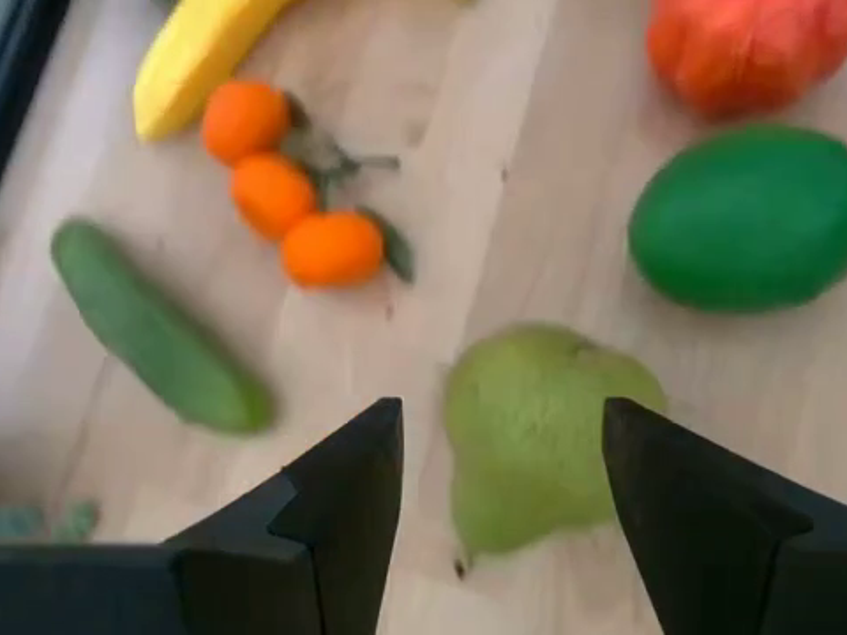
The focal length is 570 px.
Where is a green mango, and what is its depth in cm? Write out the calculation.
Pixel: (756, 217)
Opposite edges: (753, 126), (753, 311)
Apparent size = 311 − 126 = 185 px
True size ≈ 6.5 cm
Distance = focal length × true size ÷ apparent size = 570 × 6.5 ÷ 185 = 20.0 cm
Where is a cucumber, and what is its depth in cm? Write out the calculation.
Pixel: (157, 327)
Opposite edges: (125, 366), (185, 305)
Apparent size = √((185 − 125)² + (366 − 305)²) = 86 px
True size ≈ 3.7 cm
Distance = focal length × true size ÷ apparent size = 570 × 3.7 ÷ 86 = 24.5 cm
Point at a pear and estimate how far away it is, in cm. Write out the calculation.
Pixel: (539, 433)
Opposite edges: (546, 323), (565, 530)
Apparent size = √((565 − 546)² + (530 − 323)²) = 208 px
True size ≈ 7.1 cm
Distance = focal length × true size ÷ apparent size = 570 × 7.1 ÷ 208 = 19.5 cm
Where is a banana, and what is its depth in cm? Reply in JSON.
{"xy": [203, 59], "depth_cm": 29.2}
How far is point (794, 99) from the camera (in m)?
0.224
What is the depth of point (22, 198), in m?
0.329
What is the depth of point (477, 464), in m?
0.193
